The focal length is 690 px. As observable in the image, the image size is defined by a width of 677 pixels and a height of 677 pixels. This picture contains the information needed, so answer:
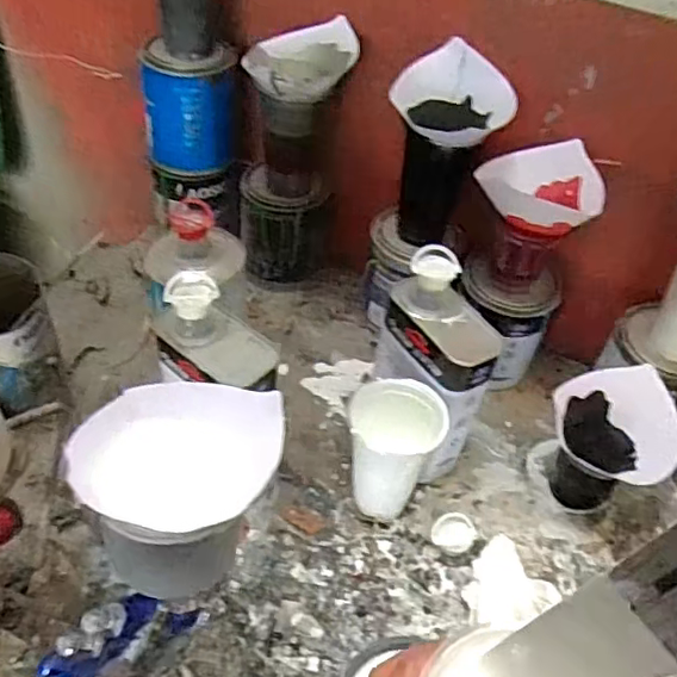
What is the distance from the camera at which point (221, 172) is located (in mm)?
829

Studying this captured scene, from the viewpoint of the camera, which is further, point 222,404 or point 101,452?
point 222,404

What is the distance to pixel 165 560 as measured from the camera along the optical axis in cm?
44.6

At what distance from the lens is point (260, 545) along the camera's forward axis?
2.140 feet

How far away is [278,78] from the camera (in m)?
0.66

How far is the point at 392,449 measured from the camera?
59.5 cm

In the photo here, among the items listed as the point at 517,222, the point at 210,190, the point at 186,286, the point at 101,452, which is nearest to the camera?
the point at 101,452

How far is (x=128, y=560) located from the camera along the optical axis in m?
0.44

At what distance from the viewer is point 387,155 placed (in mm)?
861

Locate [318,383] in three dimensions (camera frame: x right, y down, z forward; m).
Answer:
(-0.022, 0.051, 0.790)

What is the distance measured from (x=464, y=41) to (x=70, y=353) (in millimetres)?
532

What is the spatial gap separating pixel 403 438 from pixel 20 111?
0.85 meters

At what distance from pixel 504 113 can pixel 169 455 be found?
466 mm

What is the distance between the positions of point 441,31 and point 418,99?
6.8cm

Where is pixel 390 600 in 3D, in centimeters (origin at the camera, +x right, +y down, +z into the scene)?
(4.7, 23.6, 62.4)

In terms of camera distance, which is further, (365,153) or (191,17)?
(365,153)

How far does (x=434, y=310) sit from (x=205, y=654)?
35.6 centimetres

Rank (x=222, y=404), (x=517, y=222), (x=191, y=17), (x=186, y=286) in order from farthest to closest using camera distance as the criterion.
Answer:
(x=191, y=17) > (x=517, y=222) > (x=186, y=286) > (x=222, y=404)

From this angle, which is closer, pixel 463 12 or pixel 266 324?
pixel 463 12

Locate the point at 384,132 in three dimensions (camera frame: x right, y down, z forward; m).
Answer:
(0.057, -0.254, 0.855)

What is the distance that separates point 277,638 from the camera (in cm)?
59.0

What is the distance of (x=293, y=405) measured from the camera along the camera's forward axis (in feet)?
2.51

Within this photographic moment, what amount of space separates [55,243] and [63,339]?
564mm
